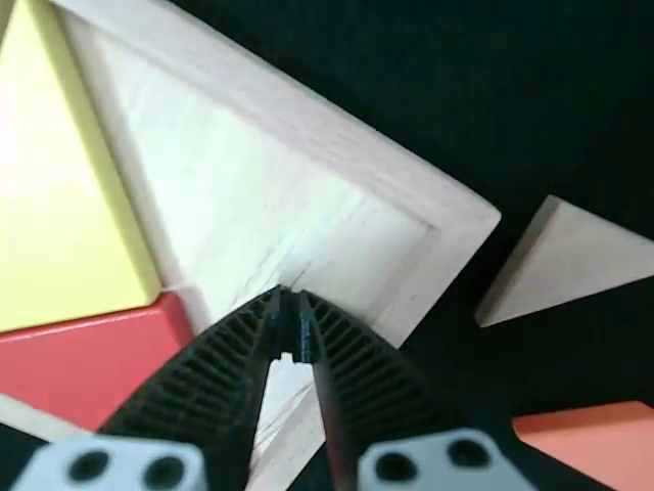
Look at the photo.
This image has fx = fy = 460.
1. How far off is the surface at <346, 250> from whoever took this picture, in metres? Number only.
0.119
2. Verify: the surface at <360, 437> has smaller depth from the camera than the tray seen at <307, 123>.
yes
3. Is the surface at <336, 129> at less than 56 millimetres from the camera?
no
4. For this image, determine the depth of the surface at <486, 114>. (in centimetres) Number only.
10.4
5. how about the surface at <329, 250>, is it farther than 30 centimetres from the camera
no
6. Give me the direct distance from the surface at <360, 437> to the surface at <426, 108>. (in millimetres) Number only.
70
